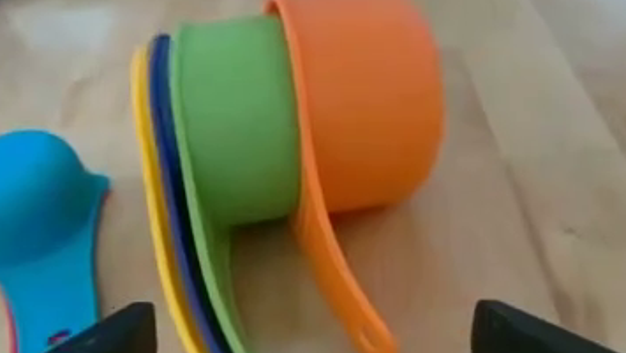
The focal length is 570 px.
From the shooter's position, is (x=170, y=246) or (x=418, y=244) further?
(x=418, y=244)

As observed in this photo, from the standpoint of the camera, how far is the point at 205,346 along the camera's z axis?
0.560ft

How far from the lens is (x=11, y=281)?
0.23 metres

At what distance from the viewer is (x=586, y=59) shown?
0.31 metres

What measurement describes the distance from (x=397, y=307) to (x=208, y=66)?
0.345 ft

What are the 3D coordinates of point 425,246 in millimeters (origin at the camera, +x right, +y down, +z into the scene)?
(43, 27, 223)

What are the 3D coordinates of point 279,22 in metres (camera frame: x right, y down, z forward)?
(-0.012, -0.051, 0.199)

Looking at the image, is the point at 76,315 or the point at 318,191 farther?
the point at 76,315

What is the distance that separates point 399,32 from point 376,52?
0.49 inches

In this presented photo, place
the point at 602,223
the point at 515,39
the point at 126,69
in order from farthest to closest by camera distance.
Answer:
the point at 126,69 > the point at 515,39 > the point at 602,223

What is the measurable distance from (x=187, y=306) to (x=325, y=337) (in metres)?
0.05

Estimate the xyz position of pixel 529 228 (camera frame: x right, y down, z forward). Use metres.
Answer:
(0.082, 0.020, 0.224)

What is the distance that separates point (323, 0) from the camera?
20.1 centimetres

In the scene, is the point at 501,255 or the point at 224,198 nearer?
the point at 224,198

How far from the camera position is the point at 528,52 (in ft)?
1.04

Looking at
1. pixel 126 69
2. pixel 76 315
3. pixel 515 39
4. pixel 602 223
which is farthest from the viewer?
pixel 126 69

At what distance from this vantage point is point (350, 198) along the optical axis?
20.5 cm

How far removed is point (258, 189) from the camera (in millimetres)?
194

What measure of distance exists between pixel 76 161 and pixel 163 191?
88 millimetres

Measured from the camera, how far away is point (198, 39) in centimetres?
19.7

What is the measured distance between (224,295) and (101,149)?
0.517ft

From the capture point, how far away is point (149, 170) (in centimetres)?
18.6

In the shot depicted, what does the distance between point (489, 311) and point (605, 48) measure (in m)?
0.26
